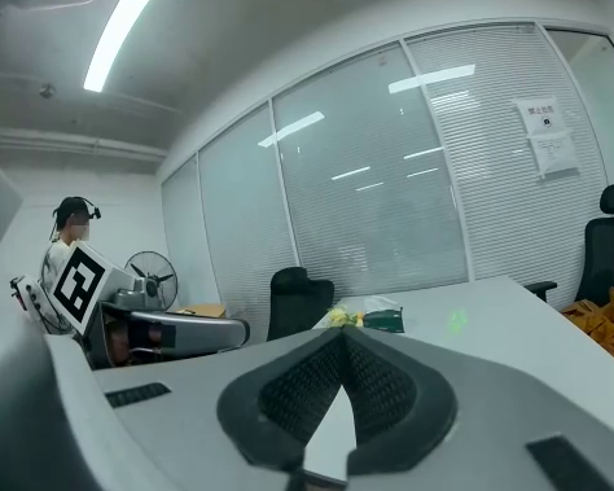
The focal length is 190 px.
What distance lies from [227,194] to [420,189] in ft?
5.197

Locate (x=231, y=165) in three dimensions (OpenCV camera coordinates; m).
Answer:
(-0.706, -0.716, 1.684)

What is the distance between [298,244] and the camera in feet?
4.584

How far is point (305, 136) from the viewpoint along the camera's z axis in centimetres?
127.5

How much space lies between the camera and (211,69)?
1.752 m

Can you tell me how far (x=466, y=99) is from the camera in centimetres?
70.9

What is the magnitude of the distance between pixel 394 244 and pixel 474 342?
0.702 meters

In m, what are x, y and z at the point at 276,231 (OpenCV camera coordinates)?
(-0.230, -0.106, 1.480)

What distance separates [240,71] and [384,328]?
243.2 cm

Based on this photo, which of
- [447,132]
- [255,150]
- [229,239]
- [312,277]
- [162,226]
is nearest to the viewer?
[447,132]

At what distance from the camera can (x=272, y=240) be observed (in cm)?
151.2

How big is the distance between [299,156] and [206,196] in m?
1.152

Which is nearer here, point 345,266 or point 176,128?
point 345,266

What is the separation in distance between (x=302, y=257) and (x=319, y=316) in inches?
17.74

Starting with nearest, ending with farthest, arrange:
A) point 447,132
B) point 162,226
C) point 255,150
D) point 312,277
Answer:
point 447,132 < point 312,277 < point 255,150 < point 162,226

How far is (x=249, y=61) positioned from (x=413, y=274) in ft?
7.767

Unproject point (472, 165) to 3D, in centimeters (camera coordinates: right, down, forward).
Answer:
(87.3, -42.9, 76.9)

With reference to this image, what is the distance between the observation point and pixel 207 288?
6.832 feet

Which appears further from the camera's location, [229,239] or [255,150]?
[229,239]

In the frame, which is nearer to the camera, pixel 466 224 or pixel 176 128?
pixel 466 224

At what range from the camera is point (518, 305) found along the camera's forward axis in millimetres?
466

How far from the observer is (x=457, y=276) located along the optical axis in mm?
885

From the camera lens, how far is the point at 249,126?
5.041 ft
